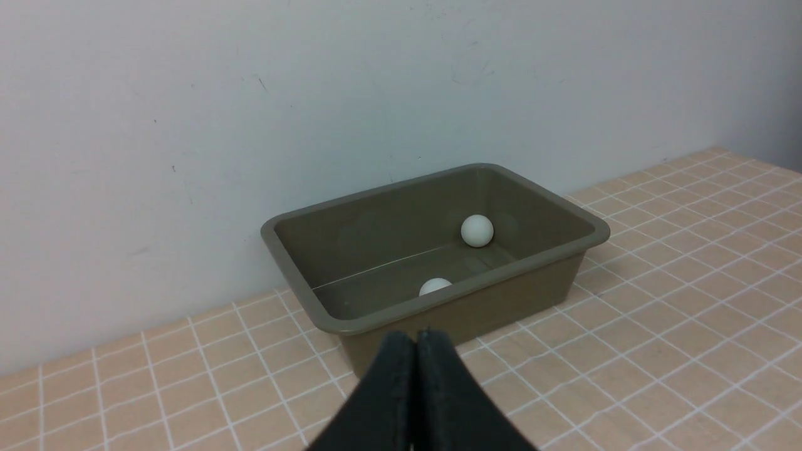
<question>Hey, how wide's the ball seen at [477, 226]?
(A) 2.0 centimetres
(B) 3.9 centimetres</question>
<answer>B</answer>
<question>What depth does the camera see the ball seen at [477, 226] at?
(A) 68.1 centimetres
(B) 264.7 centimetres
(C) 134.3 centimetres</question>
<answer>A</answer>
